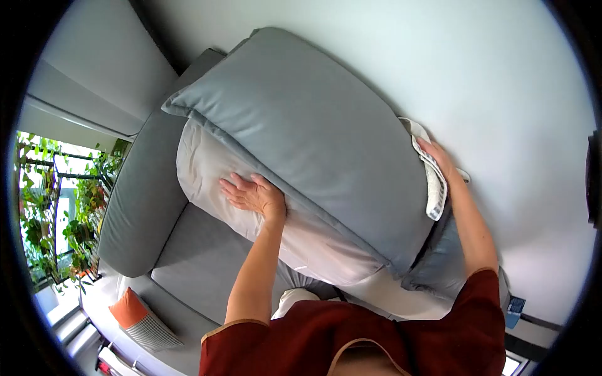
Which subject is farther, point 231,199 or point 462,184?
point 231,199

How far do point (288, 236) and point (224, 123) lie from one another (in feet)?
0.992

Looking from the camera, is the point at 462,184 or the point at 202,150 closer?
the point at 462,184

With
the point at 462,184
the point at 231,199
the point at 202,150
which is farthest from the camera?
the point at 231,199

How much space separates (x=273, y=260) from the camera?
0.338m

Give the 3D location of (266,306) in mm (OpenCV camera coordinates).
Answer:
(-68, 208, 263)

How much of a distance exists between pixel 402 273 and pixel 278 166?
0.345 metres

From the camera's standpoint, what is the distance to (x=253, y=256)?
310mm

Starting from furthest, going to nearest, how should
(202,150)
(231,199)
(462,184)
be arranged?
(231,199)
(202,150)
(462,184)

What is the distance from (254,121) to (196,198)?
34.9cm

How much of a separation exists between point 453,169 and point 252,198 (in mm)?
431

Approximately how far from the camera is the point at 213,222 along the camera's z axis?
0.693 meters

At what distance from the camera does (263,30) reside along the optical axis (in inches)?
11.97

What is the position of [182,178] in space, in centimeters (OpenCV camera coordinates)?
(-34.8, -0.4, 45.5)

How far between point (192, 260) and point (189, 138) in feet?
1.939

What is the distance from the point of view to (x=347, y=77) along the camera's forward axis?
0.302 metres

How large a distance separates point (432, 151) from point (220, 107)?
37.4cm

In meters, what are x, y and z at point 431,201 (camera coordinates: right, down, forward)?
(0.215, 0.038, 0.286)

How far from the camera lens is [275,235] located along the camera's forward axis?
0.379 metres

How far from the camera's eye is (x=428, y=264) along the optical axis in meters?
0.373

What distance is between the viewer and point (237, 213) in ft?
1.529

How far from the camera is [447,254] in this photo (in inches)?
14.34
